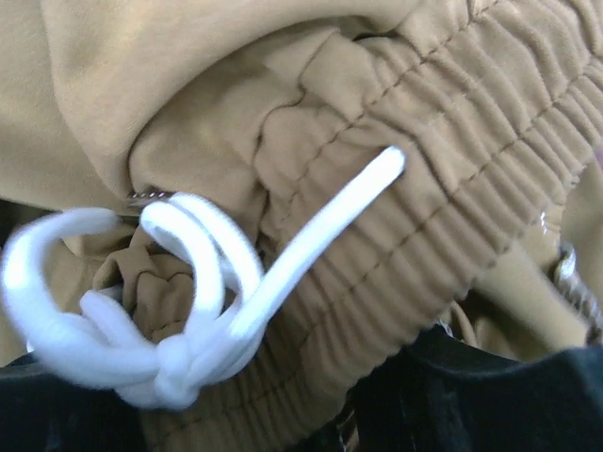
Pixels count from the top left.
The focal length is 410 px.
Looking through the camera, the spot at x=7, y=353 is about one hundred thirty-two millimetres away.
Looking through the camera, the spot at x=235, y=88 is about eighty-nine millimetres away.
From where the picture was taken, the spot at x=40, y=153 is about one hundred nine millimetres away.
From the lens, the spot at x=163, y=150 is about ninety millimetres away.
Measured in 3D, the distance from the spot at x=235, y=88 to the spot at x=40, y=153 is sixty-two millimetres.
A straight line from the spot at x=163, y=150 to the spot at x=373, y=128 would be forty-six millimetres long.
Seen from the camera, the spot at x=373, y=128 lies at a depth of eighty-one millimetres.
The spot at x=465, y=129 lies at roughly eighty millimetres from the camera.
